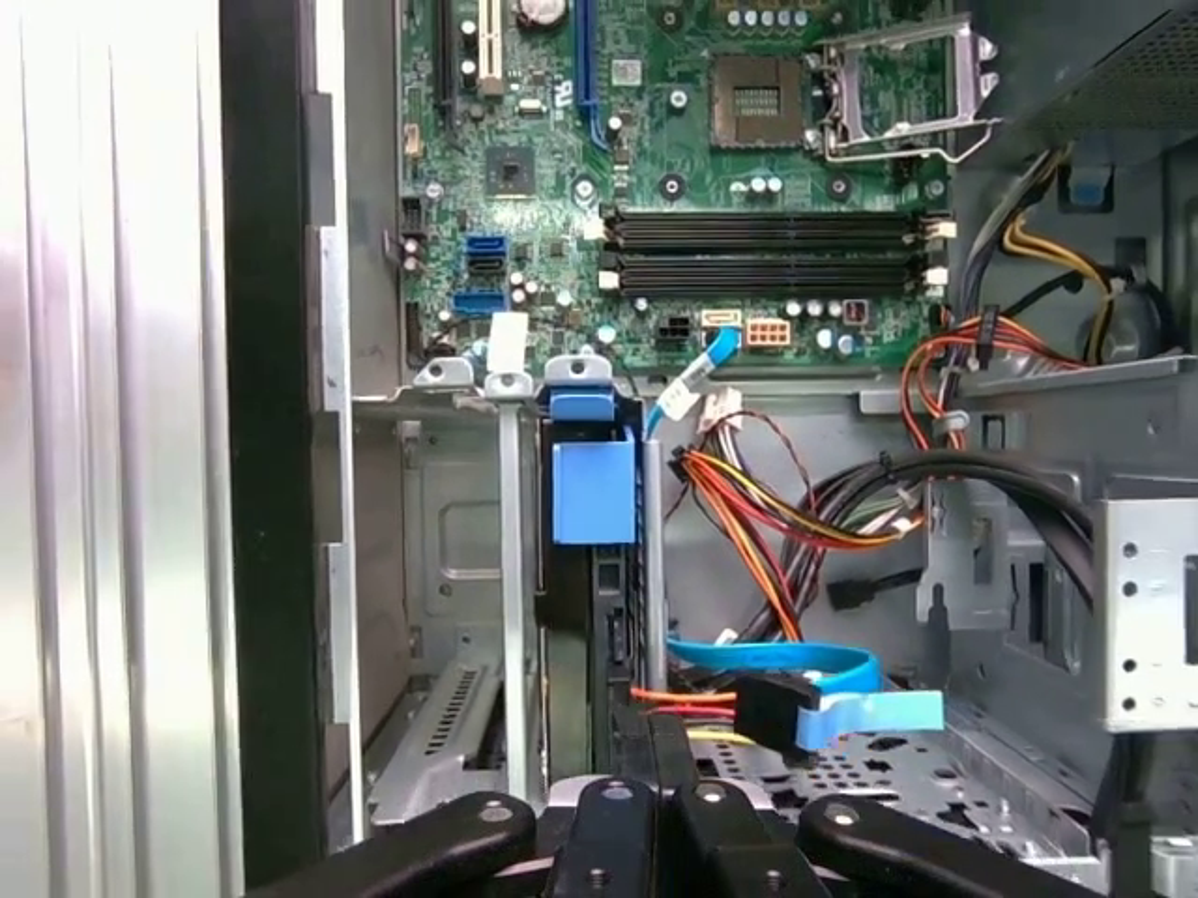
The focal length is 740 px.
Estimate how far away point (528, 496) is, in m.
0.198
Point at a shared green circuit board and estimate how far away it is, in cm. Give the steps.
Location: (510, 167)
Edges: (403, 187), (948, 187)
Apparent size = 948 - 403 = 545 px
Physical size ~ 24.1 cm
Depth = focal length * physical size / apparent size = 740 * 24.1 / 545 = 32.7 cm
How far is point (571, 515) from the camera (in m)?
0.190
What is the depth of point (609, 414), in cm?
18.6
